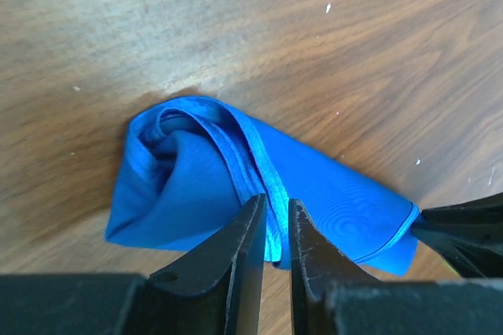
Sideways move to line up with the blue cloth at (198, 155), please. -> 0.030 metres left, roughly.
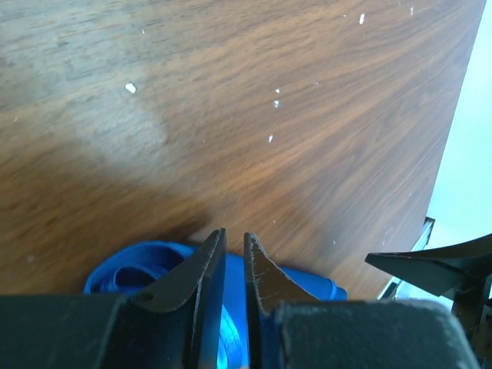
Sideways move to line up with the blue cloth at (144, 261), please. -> 0.038 metres left, roughly.
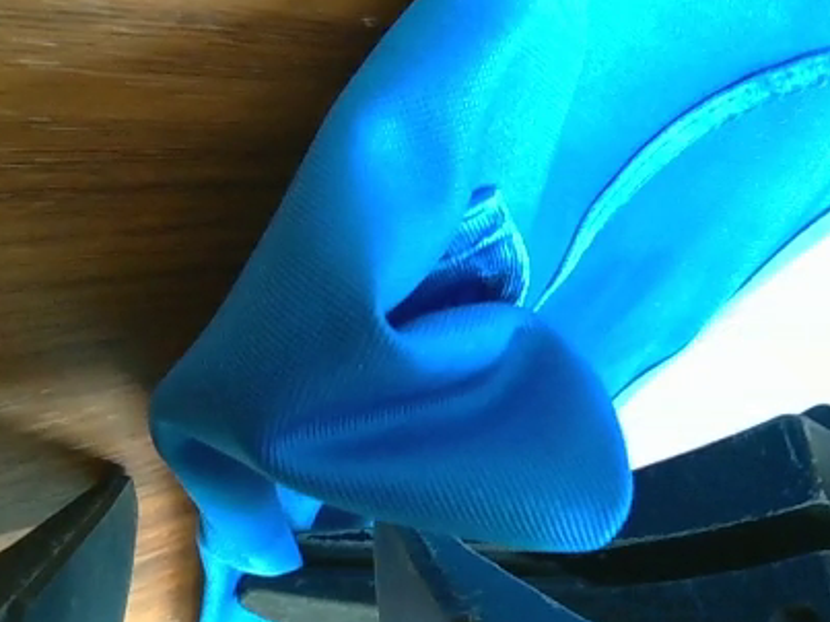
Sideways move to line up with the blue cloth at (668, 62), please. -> 0.074 metres right, roughly.
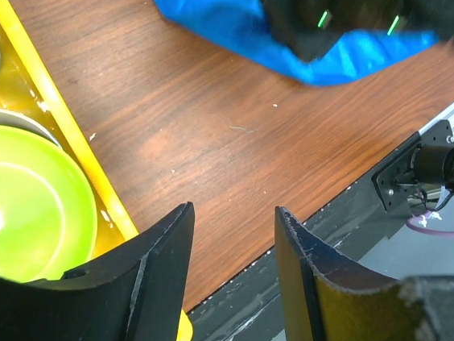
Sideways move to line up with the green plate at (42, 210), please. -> 0.150 metres left, roughly.
